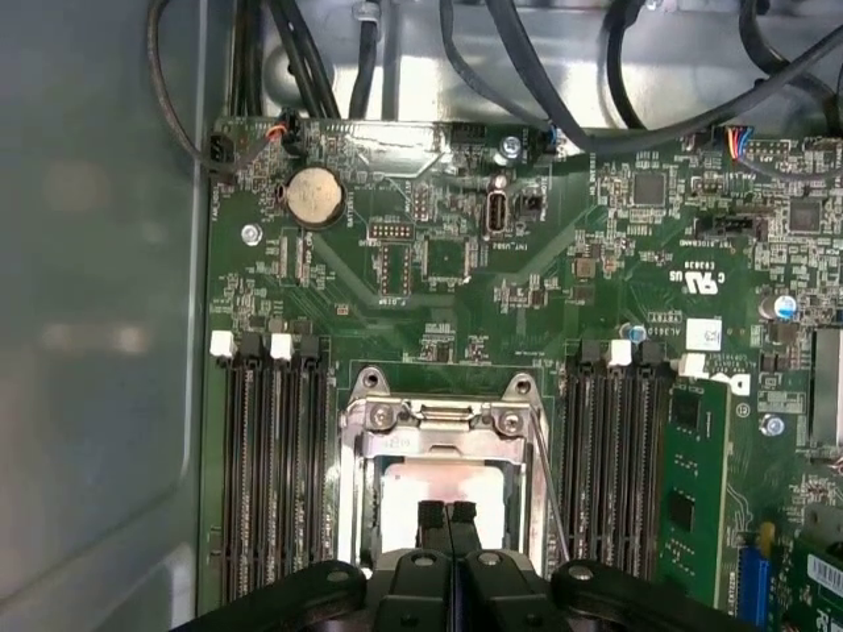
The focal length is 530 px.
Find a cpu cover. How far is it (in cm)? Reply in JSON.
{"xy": [394, 448], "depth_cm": 18.6}
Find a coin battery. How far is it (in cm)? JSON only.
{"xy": [316, 198], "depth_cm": 18.7}
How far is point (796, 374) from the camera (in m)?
0.191
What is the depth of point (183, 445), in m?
0.186
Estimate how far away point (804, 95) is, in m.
0.201
